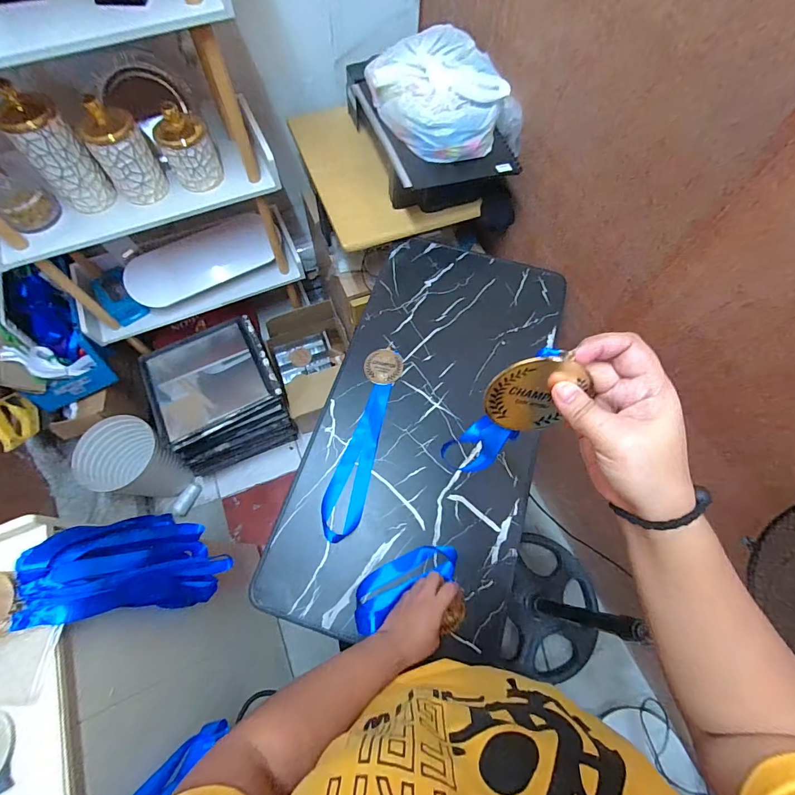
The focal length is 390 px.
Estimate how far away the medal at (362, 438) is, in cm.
69.2
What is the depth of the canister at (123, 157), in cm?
79.1
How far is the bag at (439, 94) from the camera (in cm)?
75.1
